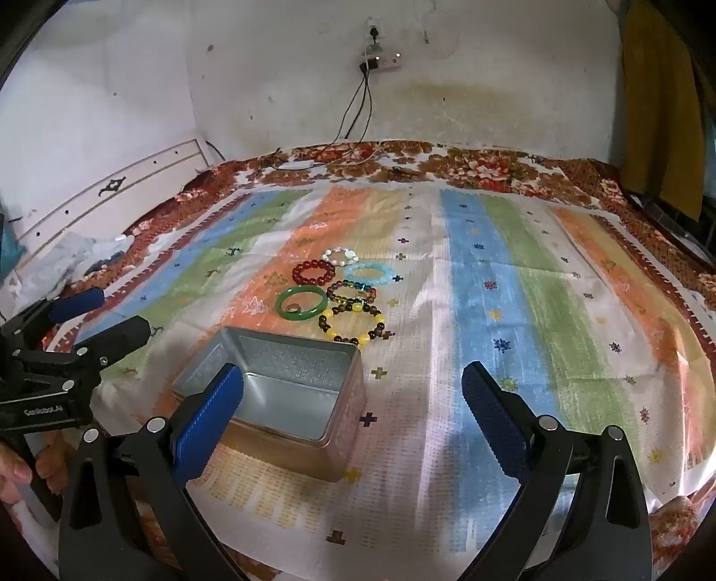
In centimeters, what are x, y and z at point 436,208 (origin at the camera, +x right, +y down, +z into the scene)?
(18.9, -20.1, 61.7)

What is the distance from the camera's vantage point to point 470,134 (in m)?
0.93

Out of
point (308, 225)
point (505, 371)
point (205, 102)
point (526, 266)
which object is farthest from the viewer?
point (205, 102)

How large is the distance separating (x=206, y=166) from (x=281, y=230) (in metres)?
0.99

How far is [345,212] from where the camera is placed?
63.7cm

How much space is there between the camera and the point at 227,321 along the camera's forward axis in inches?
13.88

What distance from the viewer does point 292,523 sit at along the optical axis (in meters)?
0.15

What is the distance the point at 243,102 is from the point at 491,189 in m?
1.17

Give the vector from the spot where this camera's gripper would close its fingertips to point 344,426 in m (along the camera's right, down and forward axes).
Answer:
(-0.010, 0.060, 0.052)

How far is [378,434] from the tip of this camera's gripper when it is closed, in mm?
121

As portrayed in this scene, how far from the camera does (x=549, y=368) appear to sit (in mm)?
247

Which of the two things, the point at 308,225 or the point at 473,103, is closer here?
the point at 308,225

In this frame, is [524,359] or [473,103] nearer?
[524,359]

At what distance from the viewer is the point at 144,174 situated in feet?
2.73

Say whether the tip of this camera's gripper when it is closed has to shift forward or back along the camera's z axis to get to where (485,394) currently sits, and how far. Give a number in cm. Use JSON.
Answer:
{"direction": "back", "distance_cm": 4.2}

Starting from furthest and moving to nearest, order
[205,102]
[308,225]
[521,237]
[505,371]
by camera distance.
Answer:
[205,102], [308,225], [521,237], [505,371]

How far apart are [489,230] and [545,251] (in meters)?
0.13

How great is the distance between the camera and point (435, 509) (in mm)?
150

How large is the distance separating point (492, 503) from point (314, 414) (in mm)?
175

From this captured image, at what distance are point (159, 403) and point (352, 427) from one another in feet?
0.73

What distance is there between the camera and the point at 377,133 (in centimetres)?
102.3

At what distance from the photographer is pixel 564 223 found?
21.84 inches

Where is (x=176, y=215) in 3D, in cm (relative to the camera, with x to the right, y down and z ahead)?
(-62.0, -26.5, 77.1)

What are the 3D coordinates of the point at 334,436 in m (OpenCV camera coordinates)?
(-0.014, 0.091, 0.158)

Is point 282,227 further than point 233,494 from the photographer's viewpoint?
Yes

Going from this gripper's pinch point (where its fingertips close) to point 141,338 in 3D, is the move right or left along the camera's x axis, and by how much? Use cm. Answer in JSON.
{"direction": "left", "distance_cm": 12.3}

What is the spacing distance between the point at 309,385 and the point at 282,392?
2.9 centimetres
